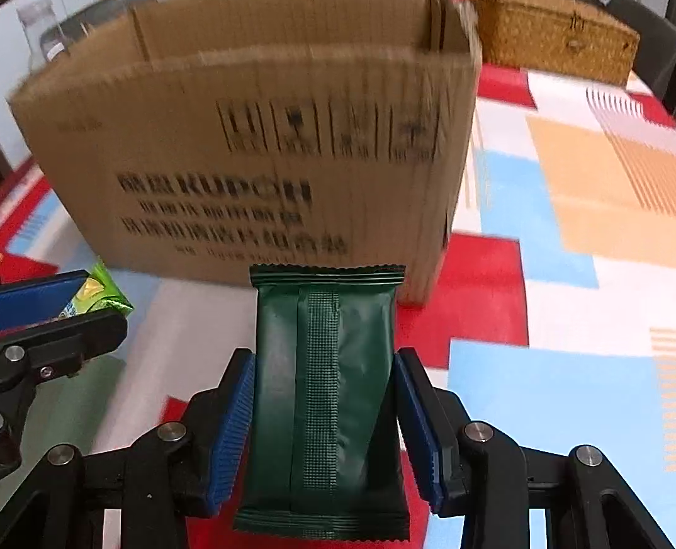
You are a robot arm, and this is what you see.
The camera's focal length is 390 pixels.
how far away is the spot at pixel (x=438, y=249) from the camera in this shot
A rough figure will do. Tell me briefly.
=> About 181 mm from the camera.
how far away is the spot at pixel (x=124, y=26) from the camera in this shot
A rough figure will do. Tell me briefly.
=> About 216 mm from the camera.
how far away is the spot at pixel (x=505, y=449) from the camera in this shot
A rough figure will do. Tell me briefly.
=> About 72 mm from the camera.
